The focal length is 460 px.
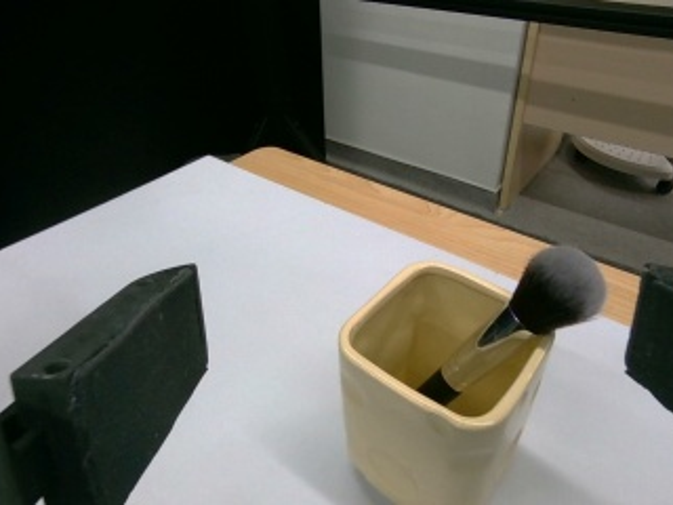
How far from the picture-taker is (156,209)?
51.5 centimetres

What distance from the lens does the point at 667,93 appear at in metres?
1.069

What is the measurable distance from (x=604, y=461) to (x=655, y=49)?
1.173m

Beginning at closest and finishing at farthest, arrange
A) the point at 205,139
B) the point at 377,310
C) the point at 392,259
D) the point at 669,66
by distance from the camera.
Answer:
the point at 377,310
the point at 392,259
the point at 669,66
the point at 205,139

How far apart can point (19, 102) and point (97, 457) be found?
1.438 m

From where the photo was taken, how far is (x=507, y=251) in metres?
0.446

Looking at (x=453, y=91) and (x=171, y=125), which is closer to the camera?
(x=453, y=91)

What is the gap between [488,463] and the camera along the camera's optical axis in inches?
7.48

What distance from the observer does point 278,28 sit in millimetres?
1459

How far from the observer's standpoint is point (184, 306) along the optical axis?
0.279ft

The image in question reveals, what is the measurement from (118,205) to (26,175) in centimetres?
97.3

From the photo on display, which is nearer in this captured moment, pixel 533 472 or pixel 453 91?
pixel 533 472

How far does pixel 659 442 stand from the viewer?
0.262 metres

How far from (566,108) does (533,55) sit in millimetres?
178

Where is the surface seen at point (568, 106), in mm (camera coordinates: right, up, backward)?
(665, 418, -1249)

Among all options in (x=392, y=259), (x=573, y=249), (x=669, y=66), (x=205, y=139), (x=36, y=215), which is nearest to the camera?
(x=573, y=249)

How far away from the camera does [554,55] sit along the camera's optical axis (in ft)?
3.951

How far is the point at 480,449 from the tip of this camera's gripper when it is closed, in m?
0.104

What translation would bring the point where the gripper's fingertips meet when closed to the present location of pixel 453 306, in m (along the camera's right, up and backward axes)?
(0.046, -0.023, -0.136)

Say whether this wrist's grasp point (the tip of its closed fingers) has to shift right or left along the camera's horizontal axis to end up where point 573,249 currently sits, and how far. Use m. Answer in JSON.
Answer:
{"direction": "right", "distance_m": 0.081}

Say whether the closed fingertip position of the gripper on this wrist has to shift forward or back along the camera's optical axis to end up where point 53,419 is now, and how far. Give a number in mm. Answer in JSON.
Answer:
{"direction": "back", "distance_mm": 51}

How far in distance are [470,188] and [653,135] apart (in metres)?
0.579

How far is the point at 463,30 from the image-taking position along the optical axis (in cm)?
131.3

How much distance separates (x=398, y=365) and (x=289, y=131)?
1.514 meters

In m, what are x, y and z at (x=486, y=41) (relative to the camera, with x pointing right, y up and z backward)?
(0.437, 0.612, -1.285)

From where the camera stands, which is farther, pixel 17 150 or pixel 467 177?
pixel 467 177

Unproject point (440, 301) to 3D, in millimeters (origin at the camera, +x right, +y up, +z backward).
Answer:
(59, -28, -252)
